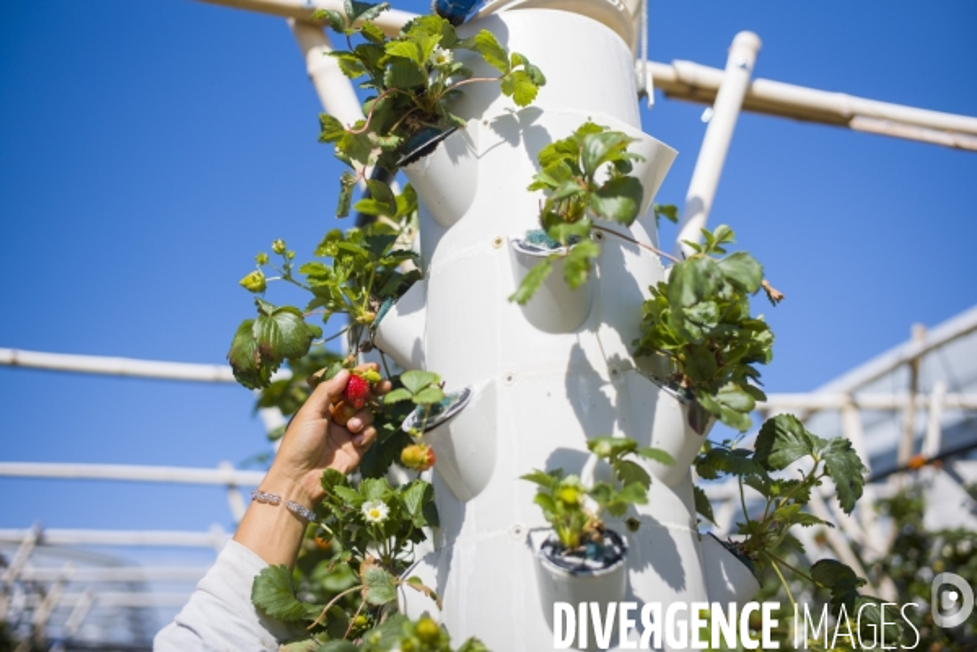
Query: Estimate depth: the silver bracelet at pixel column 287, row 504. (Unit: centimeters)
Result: 113.3
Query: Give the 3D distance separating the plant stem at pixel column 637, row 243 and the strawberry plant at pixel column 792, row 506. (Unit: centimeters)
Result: 27.6
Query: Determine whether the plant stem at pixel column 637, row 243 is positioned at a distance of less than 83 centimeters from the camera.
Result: no
